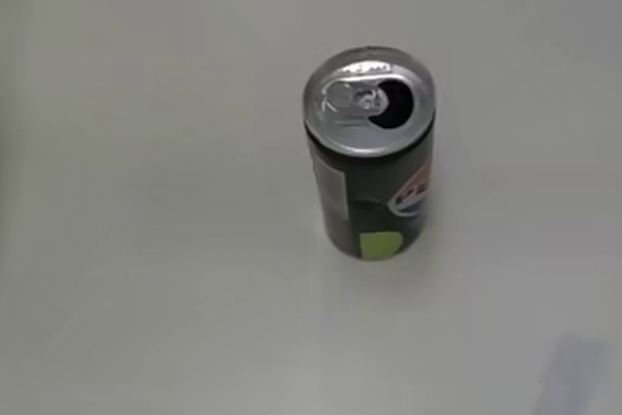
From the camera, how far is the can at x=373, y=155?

roughly 0.266 meters

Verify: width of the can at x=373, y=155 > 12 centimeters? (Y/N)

N

